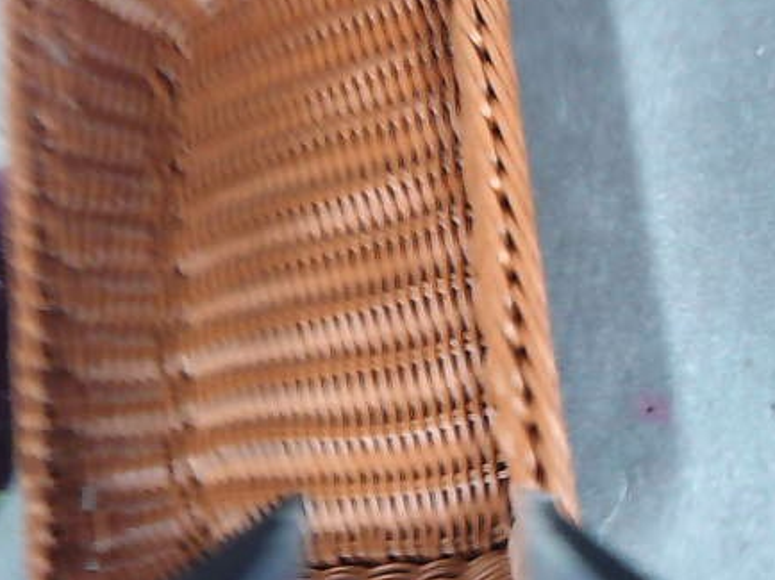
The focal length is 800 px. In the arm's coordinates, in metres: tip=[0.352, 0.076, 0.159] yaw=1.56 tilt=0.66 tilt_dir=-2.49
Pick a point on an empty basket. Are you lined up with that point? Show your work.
Empty basket: at (504, 306)
Going straight down, the gripper lands at: (424, 511)
Gap right in the image ~ -0.012 m (as if seen from straight overhead; perspective puts the point's pixel right of the landing spot)
Gap up in the image ~ 0.050 m
Image right, in the arm's axes = (cos(yaw), sin(yaw)) = (cos(1.56), sin(1.56)) = (0.011, 1.000)
Image up, in the arm's axes = (-sin(yaw), cos(yaw)) = (-1.000, 0.011)
Move = gap right * image right + gap up * image up = -0.012 * (0.011, 1.000) + 0.050 * (-1.000, 0.011) = (-0.050, -0.011) m
Goal = tip + move = (0.352, 0.076) + (-0.050, -0.011) = (0.302, 0.065) m
Length of the move = sqrt((-0.050)**2 + (-0.011)**2) = 0.051 m
Lined up (within 0.02 m)? 0.051 >= 0.02, so no
